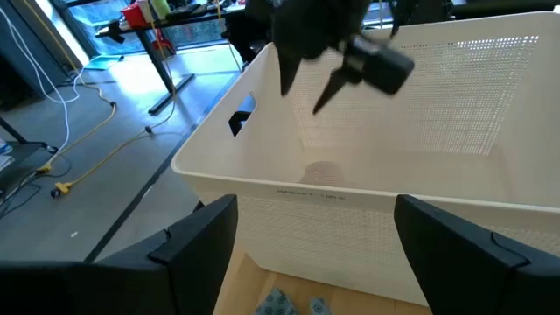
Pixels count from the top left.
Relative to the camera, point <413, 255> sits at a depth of 3.6 inches.
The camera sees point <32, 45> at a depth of 135.1 inches.
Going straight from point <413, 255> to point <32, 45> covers 188.1 inches.
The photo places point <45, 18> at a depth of 138.8 inches.
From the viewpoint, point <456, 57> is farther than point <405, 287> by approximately 3.8 inches.
